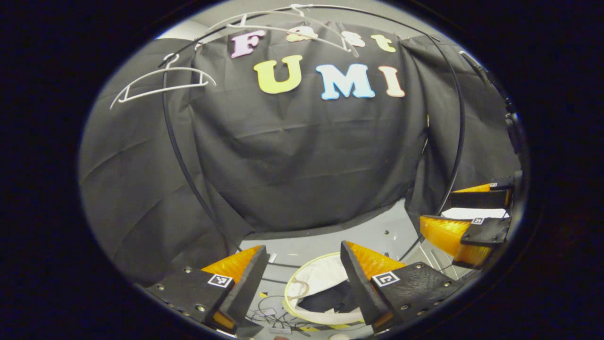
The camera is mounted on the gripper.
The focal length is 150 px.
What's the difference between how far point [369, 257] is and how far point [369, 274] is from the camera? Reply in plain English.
How much farther point [369, 257] is than point [369, 274] from the camera: 0.023 metres.
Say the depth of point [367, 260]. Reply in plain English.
The depth of point [367, 260] is 0.090 metres.
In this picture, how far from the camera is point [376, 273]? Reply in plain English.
Point [376, 273] sits 0.070 metres from the camera.
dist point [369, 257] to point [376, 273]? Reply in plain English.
Point [376, 273] lies at a distance from point [369, 257] of about 0.024 metres.
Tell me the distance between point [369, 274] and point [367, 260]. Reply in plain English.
Taking depth into account, point [369, 274] and point [367, 260] are 0.020 metres apart.
